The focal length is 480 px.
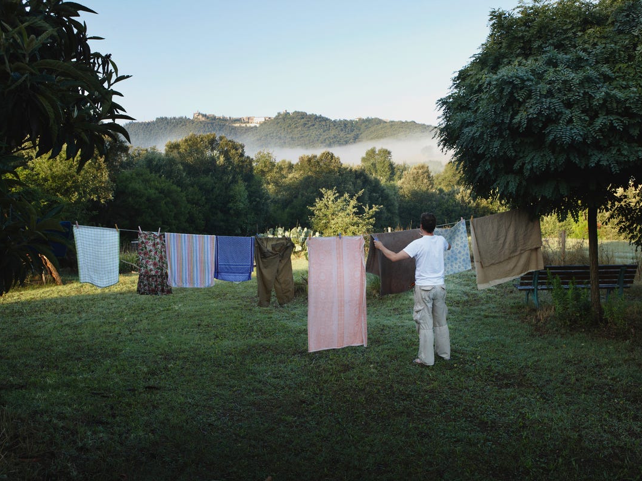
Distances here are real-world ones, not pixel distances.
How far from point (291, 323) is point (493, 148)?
16.7ft

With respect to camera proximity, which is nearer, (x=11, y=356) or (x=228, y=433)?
(x=228, y=433)

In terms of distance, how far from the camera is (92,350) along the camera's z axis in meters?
7.43

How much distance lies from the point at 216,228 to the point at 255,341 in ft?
116

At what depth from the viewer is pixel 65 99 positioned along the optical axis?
321 cm

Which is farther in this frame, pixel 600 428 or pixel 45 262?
pixel 45 262

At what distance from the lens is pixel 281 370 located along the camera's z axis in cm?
646

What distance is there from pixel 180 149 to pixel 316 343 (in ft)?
142

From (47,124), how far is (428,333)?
499 centimetres

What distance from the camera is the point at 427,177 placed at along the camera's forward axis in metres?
73.9

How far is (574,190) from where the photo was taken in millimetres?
7226

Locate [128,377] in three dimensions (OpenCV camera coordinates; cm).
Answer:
(-244, 174, 609)

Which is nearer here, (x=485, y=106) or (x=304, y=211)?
(x=485, y=106)

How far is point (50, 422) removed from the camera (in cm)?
462

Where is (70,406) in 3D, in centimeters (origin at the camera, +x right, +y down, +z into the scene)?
(-264, 175, 505)

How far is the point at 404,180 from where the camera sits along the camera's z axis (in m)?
71.7

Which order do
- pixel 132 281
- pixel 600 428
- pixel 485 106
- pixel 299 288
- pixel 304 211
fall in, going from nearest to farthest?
pixel 600 428 → pixel 485 106 → pixel 299 288 → pixel 132 281 → pixel 304 211

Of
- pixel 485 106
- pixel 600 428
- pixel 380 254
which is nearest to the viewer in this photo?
pixel 600 428

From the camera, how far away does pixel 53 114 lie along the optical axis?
283 cm

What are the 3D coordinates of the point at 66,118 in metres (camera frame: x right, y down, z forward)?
(-1.78, -0.85, 3.37)

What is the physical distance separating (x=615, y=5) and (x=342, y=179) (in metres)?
46.2

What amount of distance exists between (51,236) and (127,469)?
2.04m

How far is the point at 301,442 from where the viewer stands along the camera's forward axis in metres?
4.34
